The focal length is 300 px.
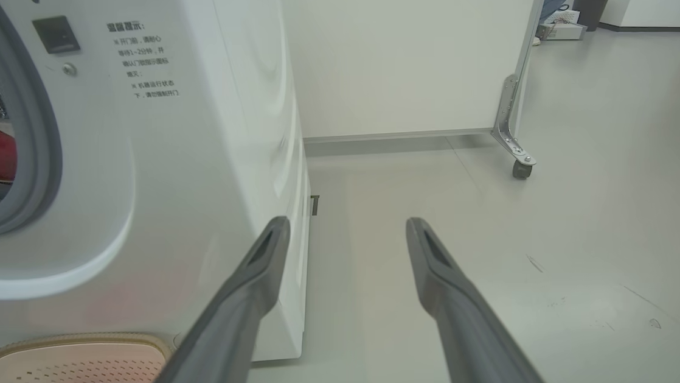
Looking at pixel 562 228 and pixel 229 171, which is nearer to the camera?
pixel 229 171

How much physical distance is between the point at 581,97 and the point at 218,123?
137.4 centimetres

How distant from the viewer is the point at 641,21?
205.3 centimetres

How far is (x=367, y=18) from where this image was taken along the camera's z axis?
634mm

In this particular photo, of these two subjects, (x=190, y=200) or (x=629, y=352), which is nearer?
(x=190, y=200)

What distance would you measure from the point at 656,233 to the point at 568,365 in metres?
0.374

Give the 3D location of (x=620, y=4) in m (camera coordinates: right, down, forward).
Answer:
(1.959, -1.305, 2.048)

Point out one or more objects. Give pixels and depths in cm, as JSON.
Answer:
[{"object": "metal bracket", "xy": [506, 107], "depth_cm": 76.6}, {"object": "small black caster", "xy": [520, 169], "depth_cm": 71.0}]

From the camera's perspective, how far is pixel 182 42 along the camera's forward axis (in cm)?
15.5

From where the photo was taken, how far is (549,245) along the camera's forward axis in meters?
0.545

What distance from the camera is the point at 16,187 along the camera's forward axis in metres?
0.214

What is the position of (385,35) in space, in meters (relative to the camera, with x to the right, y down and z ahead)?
(0.096, -0.338, 0.655)

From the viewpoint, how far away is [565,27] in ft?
6.298

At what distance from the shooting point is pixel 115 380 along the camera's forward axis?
1.114 ft

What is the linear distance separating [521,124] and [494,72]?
12.64 inches

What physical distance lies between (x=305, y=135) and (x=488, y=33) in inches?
18.93

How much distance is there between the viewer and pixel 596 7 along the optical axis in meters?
2.087
